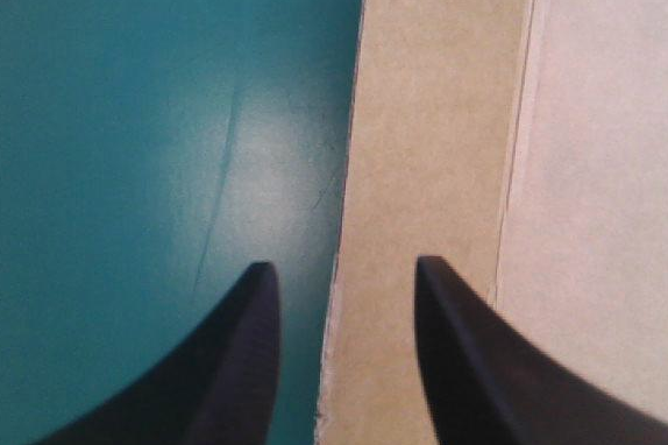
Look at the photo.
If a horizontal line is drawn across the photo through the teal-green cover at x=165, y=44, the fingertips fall below it.
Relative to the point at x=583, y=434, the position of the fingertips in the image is higher.
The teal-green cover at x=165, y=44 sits 8.6 inches from the gripper's fingertips.
